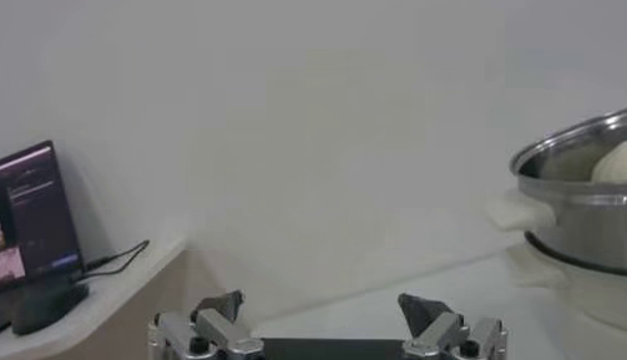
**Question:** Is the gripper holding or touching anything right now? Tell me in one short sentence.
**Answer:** No, its jaws are open and nothing is between them.

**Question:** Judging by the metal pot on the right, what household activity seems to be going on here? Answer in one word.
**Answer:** Cooking

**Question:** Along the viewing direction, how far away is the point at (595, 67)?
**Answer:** It's about 64.9 centimeters away.

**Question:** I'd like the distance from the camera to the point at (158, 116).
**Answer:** Maybe 72.9 centimeters.

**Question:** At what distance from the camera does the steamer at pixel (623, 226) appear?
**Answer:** About 30.0 centimeters from the camera.

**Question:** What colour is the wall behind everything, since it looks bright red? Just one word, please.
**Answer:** White

